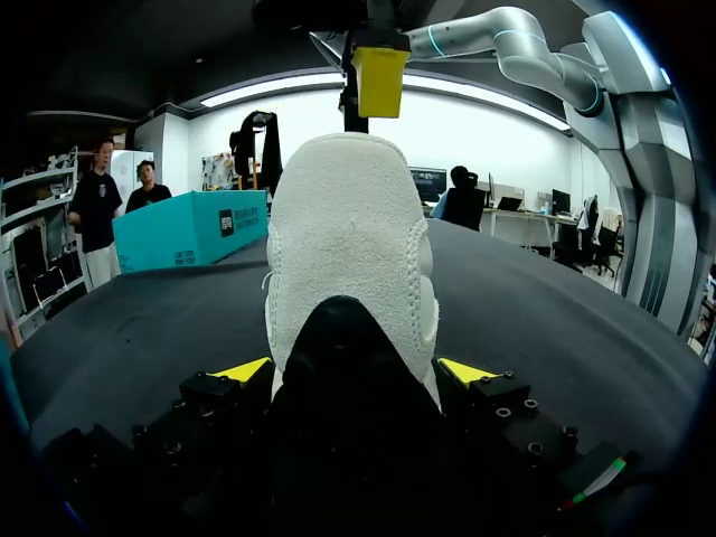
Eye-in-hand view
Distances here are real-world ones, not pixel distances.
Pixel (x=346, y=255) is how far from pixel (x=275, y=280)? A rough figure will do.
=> Approx. 3cm.
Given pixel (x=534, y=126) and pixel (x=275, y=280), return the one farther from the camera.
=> Pixel (x=534, y=126).
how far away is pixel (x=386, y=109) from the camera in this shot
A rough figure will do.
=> Approx. 10cm.
